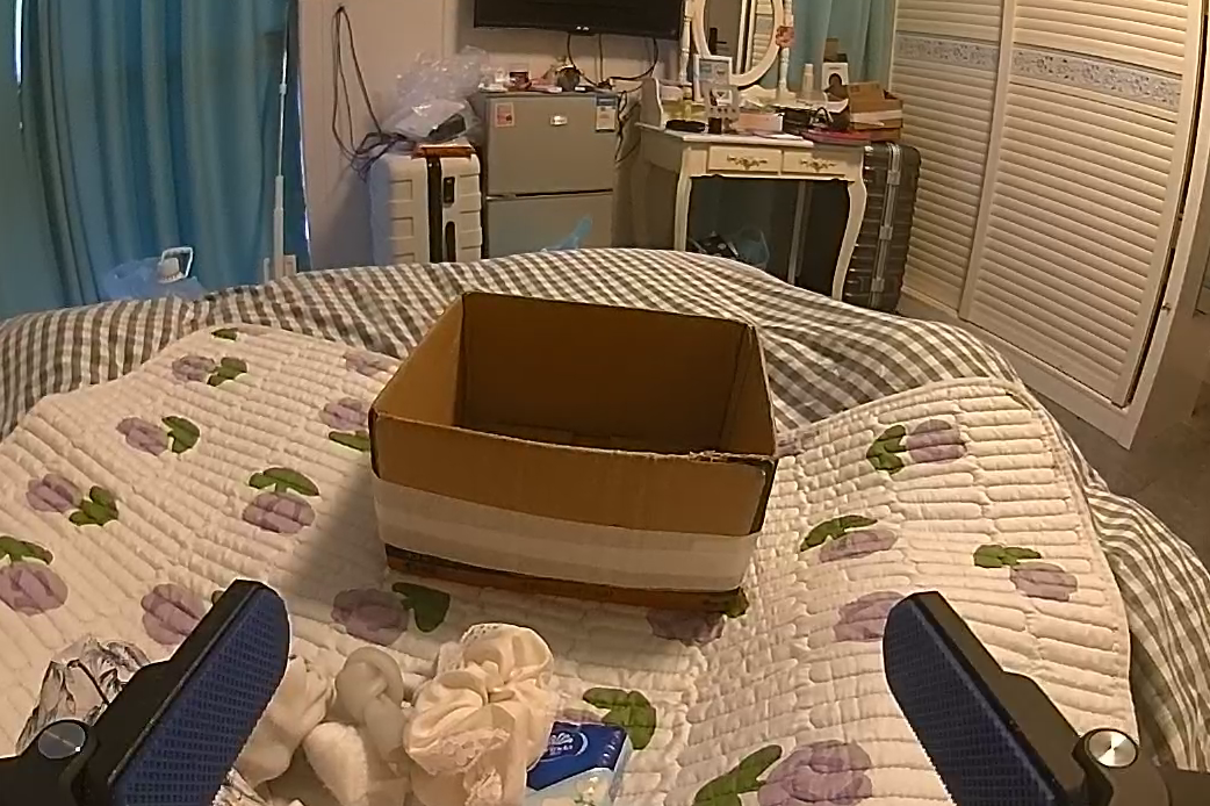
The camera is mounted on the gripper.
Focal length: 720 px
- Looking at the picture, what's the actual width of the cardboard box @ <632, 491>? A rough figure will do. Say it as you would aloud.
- two hundred nine millimetres
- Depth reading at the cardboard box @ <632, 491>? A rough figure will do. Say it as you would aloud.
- three hundred sixty-one millimetres
